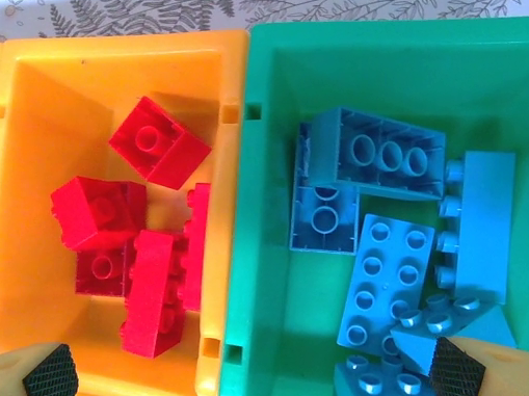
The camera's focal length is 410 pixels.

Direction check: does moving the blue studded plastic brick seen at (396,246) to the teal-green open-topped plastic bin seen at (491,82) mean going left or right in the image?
right

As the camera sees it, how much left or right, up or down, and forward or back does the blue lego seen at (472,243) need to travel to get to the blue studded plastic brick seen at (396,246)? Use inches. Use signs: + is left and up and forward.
[1.0, -0.1, 0.7]

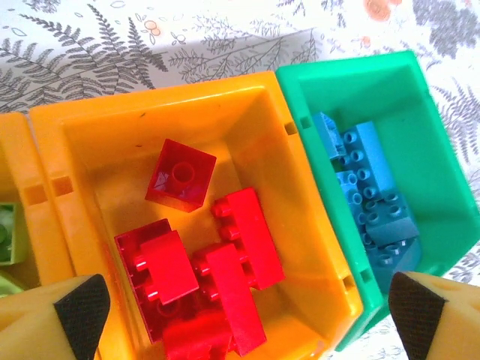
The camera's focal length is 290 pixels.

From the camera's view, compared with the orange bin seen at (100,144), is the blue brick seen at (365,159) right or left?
right

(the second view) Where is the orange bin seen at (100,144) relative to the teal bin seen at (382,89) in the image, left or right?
left

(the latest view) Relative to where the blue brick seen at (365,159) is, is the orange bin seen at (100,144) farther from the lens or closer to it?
closer

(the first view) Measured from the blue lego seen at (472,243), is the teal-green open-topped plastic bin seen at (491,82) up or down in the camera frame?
up

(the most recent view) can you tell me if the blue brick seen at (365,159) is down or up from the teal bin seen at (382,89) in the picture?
down

